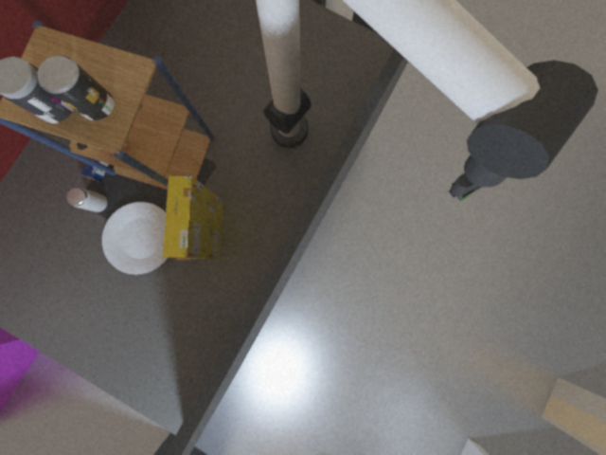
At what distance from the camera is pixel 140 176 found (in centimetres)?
102.3

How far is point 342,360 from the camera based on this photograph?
1.675 metres

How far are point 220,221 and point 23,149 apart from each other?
0.760 meters

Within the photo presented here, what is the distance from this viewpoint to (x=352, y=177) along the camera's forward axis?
1.806m

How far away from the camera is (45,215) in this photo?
1012 mm

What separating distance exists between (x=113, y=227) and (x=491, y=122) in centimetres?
109.2

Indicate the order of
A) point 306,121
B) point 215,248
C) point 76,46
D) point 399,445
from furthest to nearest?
point 399,445 → point 306,121 → point 215,248 → point 76,46

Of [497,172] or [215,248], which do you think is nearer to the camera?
[497,172]

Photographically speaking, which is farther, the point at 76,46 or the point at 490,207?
the point at 490,207

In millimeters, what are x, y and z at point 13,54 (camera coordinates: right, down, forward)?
(-870, -520, 879)

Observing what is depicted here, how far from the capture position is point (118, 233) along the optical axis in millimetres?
999

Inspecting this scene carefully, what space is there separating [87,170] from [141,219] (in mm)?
241

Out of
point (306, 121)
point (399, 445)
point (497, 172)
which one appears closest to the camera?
point (497, 172)

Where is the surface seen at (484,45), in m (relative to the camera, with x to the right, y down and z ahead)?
(0.217, -0.217, 0.350)

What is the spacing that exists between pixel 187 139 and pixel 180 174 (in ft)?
0.425

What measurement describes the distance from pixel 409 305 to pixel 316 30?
146.4cm

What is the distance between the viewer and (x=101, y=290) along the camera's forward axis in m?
0.982

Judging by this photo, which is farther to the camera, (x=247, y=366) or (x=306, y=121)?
(x=247, y=366)

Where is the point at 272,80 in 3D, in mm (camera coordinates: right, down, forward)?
(-76, -362, 719)

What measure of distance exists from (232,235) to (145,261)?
302 millimetres

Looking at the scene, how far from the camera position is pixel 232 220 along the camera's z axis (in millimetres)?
1013

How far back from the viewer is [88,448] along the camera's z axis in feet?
5.288

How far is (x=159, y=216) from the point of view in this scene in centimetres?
100.0
